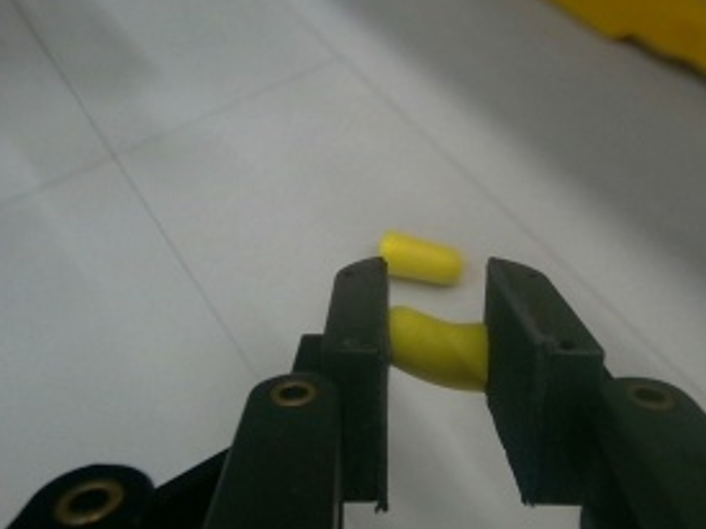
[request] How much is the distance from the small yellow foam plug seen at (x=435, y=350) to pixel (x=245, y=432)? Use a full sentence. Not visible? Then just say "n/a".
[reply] The distance from the small yellow foam plug seen at (x=435, y=350) to pixel (x=245, y=432) is 36 mm.
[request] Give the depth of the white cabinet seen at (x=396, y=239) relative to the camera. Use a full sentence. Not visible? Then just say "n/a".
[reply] n/a
